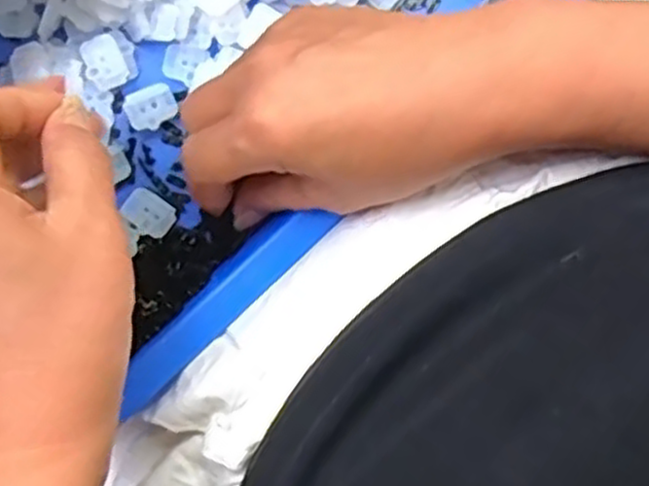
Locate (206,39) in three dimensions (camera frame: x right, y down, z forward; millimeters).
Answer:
(-52, -90, 337)

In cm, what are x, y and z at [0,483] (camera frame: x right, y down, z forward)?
(-9.0, 6.7, 21.3)

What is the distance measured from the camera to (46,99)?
0.267 m

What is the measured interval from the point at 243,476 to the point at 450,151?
14.3 centimetres

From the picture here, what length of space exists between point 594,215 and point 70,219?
0.165 metres

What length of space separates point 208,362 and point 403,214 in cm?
9.6

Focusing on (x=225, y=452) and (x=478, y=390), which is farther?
(x=225, y=452)

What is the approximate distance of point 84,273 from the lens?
0.230 m

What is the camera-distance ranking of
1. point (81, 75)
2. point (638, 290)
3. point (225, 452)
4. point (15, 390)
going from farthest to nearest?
point (81, 75) > point (225, 452) > point (15, 390) > point (638, 290)

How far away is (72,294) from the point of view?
0.225 meters

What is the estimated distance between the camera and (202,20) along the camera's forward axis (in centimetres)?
33.5

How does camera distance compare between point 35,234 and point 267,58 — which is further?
point 267,58

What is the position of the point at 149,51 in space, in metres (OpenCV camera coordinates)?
(-0.078, -0.086, 0.342)

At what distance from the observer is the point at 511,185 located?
0.287 meters

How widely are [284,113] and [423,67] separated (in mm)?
49

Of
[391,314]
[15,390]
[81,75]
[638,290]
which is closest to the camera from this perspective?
[638,290]

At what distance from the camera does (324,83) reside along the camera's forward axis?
0.851 ft

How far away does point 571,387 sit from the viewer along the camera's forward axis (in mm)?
169

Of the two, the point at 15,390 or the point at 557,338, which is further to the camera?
the point at 15,390

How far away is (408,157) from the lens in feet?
0.870

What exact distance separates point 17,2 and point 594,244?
0.257m

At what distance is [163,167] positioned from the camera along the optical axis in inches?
13.36

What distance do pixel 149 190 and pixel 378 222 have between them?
0.343ft
